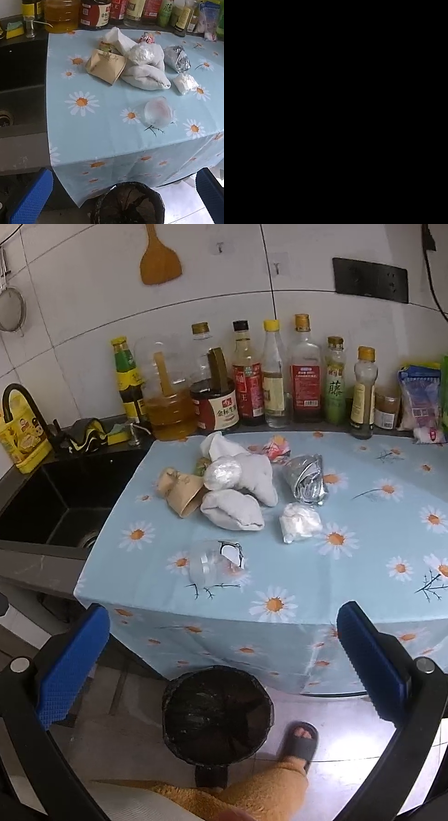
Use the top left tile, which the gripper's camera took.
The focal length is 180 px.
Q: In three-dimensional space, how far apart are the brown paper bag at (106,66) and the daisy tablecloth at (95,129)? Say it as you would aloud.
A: one hundred forty-three millimetres
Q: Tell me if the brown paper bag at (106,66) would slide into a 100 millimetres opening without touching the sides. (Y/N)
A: Y
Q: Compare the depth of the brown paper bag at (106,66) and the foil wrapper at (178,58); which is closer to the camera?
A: the brown paper bag
